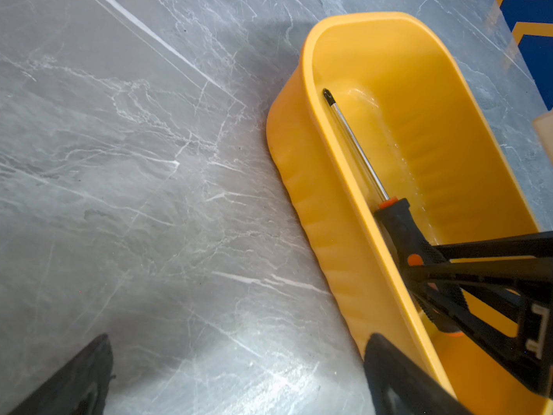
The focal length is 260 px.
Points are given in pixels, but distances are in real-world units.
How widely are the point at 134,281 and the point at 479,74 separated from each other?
1.712ft

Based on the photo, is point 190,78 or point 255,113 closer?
point 190,78

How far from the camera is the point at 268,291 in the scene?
0.17 m

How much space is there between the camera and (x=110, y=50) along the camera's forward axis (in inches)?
5.89

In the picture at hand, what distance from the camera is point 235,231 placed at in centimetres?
16.7

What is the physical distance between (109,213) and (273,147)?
11.0 cm

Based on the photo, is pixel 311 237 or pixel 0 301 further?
pixel 311 237

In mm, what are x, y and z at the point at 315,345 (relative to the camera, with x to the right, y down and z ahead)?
(24, 85, 180)

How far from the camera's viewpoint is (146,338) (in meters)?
0.13

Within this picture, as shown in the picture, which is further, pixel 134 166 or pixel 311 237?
pixel 311 237

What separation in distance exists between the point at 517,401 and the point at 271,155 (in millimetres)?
204

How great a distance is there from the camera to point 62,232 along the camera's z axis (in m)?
0.12

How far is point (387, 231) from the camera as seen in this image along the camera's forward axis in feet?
0.73

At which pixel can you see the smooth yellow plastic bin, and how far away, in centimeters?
(313, 230), 17.8 centimeters

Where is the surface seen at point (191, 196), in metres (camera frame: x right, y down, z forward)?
(-0.054, -0.007, 0.157)

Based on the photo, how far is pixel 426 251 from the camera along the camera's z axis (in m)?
0.21

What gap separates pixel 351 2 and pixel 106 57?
0.889 feet

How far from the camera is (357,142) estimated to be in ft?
0.76
